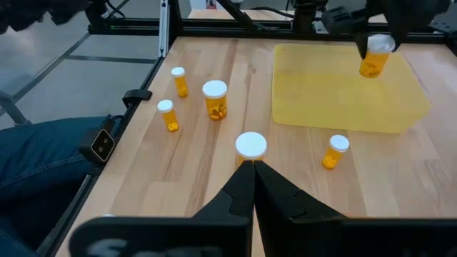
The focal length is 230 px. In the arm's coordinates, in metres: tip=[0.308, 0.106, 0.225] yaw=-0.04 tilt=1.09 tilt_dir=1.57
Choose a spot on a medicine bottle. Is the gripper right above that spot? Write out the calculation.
Medicine bottle: pixel (338, 146)
Spot straight below the gripper: below the picture
Error right in the picture ≈ 0.132 m
Error up in the picture ≈ 0.144 m
Picture right, in the arm's axes = (cos(yaw), sin(yaw)) = (cos(-0.04), sin(-0.04)) = (0.999, -0.040)
Picture up, in the arm's axes = (-sin(yaw), cos(yaw)) = (0.040, 0.999)
Move = error right × picture right + error up × picture up = 0.132 × (0.999, -0.040) + 0.144 × (0.040, 0.999) = (0.138, 0.139) m
Target = tip + move = (0.308, 0.106) + (0.138, 0.139) = (0.446, 0.245) m
Length of the move = √(0.138² + 0.139²) = 0.196 m
Lined up (within 0.02 m)? 0.196 ≥ 0.02, so no
